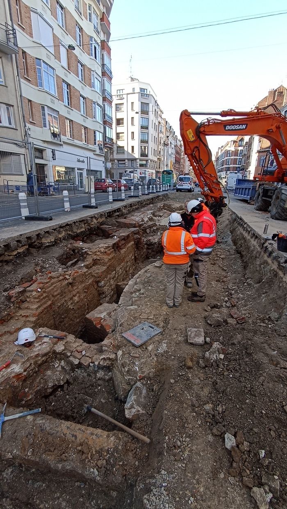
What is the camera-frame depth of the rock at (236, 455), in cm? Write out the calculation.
Opposite edges: (235, 447), (236, 462)
Physical size parallel to the image plane ≈ 12.7 cm
Size in the image = √((236 − 235)² + (462 − 447)²) = 15 px
Focal length ≈ 240 px
Depth = focal length × physical size ÷ size in the image = 240 × 12.7 ÷ 15 = 203.2 cm
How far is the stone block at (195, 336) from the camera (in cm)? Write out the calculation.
Opposite edges: (195, 328), (195, 345)
Physical size parallel to the image plane ≈ 24.1 cm
Size in the image = 345 − 328 = 17 px
Depth = focal length × physical size ÷ size in the image = 240 × 24.1 ÷ 17 = 340.2 cm
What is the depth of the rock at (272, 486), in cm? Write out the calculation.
Opposite edges: (262, 476), (279, 494)
Physical size parallel to the image plane ≈ 17.8 cm
Size in the image = √((279 − 262)² + (494 − 476)²) = 25 px
Depth = focal length × physical size ÷ size in the image = 240 × 17.8 ÷ 25 = 170.9 cm
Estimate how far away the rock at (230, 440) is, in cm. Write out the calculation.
Opposite edges: (229, 433), (229, 450)
Physical size parallel to the image plane ≈ 14.3 cm
Size in the image = 450 − 433 = 17 px
Depth = focal length × physical size ÷ size in the image = 240 × 14.3 ÷ 17 = 201.9 cm
